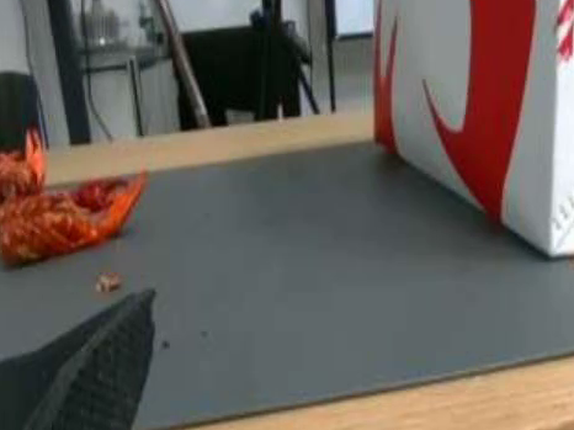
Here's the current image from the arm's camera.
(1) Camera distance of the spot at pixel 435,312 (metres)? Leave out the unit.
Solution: 0.23
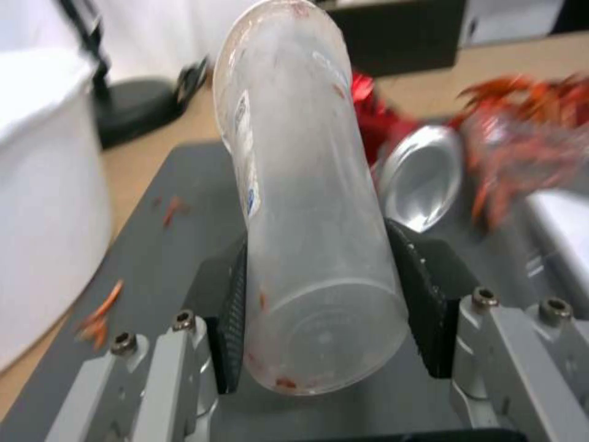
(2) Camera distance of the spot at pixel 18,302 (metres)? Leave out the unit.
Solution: 0.15
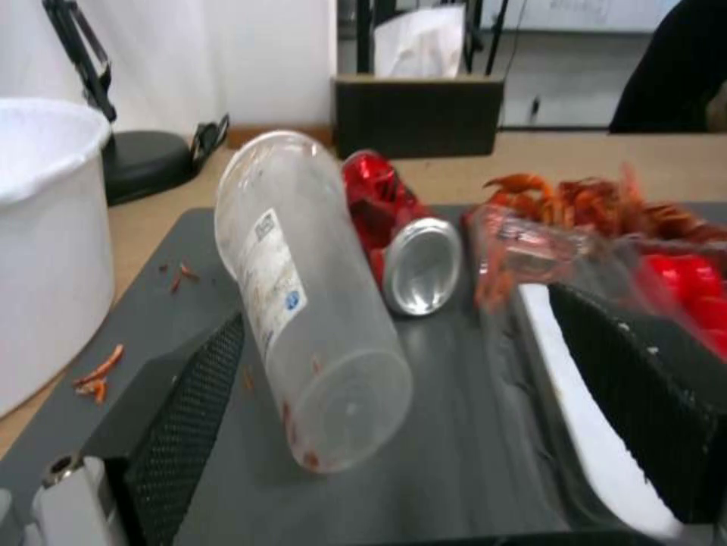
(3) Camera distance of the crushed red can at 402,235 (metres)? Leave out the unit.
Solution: 0.23
